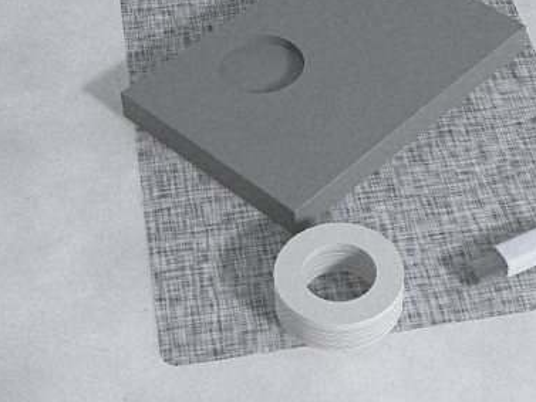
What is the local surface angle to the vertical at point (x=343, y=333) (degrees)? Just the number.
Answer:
0
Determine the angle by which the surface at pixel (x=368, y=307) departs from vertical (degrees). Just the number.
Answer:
90
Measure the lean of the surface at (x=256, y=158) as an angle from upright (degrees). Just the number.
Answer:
90
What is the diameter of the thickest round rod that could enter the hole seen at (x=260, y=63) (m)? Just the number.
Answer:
0.04
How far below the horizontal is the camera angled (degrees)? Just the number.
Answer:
48
